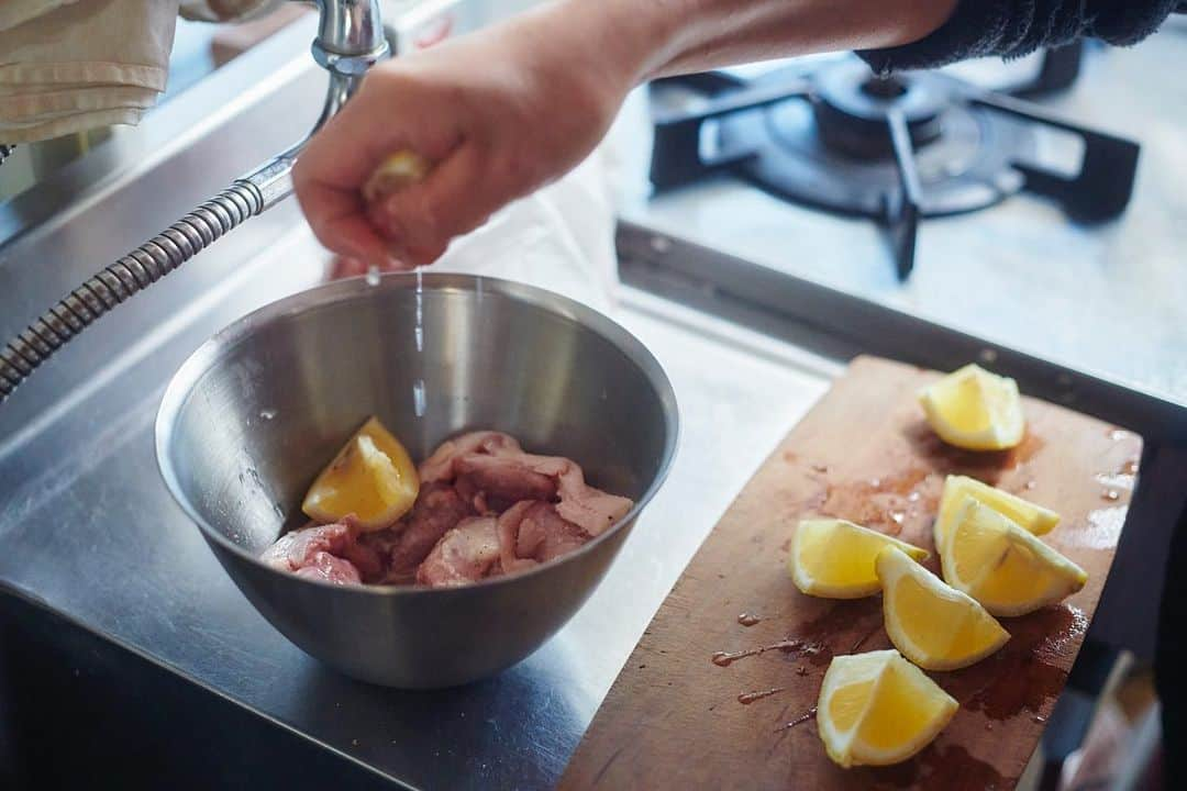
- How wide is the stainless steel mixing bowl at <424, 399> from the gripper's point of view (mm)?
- My estimate is 206 mm.
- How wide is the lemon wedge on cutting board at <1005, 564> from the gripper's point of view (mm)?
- My estimate is 33 mm.
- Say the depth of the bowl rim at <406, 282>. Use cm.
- It's 79 cm away.
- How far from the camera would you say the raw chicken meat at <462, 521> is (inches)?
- It's about 31 in away.
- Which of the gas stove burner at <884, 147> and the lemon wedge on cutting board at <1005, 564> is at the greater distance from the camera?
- the gas stove burner
